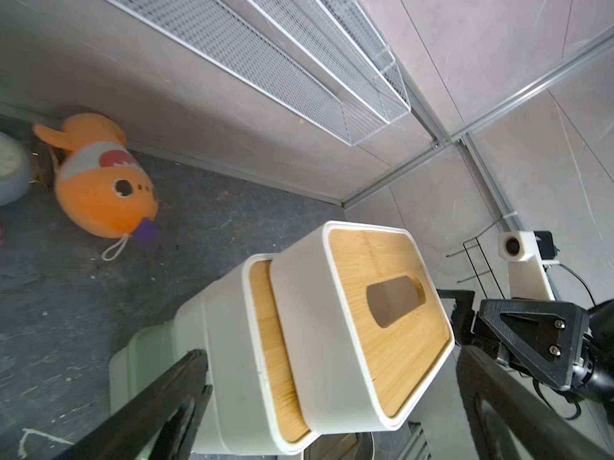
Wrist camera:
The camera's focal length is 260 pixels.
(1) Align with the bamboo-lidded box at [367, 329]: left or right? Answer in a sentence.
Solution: To line up with the bamboo-lidded box at [367, 329], the gripper must shift right.
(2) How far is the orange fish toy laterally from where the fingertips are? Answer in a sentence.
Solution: To be in line with the orange fish toy, the fingertips should slide 289 millimeters to the left.
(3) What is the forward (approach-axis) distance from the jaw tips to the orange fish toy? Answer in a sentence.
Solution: For the fingertips to be even with the orange fish toy, the arm must advance 242 millimeters.
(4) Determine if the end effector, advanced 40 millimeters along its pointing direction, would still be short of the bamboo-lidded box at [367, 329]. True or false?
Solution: true
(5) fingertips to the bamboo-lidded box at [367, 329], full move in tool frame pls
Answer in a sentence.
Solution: The fingertips will meet the bamboo-lidded box at [367, 329] after a gripper-frame move of 21 millimeters to the right, 46 millimeters down and 56 millimeters forward.
